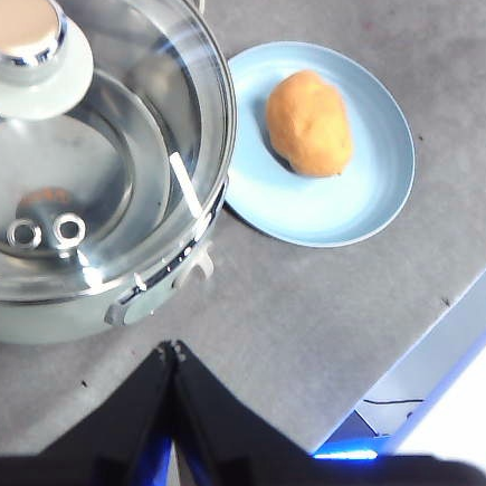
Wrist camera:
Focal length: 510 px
<question>If the orange-brown potato had been mistakenly moved to exactly where the sage-green steamer is, which way would it need to go back in the image, right or left?</question>
<answer>right</answer>
<question>Suppose a cable pulls the sage-green steamer and the orange-brown potato toward the lens at the same speed. Does the orange-brown potato arrive first?</question>
<answer>no</answer>
<question>Suppose the image is a map with north at the top. Is the orange-brown potato north of the sage-green steamer?</question>
<answer>yes</answer>
<question>Going straight to the sage-green steamer from the orange-brown potato, does the wrist move toward the image's left or right side?</question>
<answer>left</answer>
<question>After a horizontal flip of this frame, like a selfie preview, where would the light-blue plate at pixel (331, 216) appear: right or left?</question>
<answer>left</answer>
<question>If a ripple spread out evenly in all directions from the camera, which object would it pass first, the orange-brown potato or the sage-green steamer?</question>
<answer>the sage-green steamer</answer>
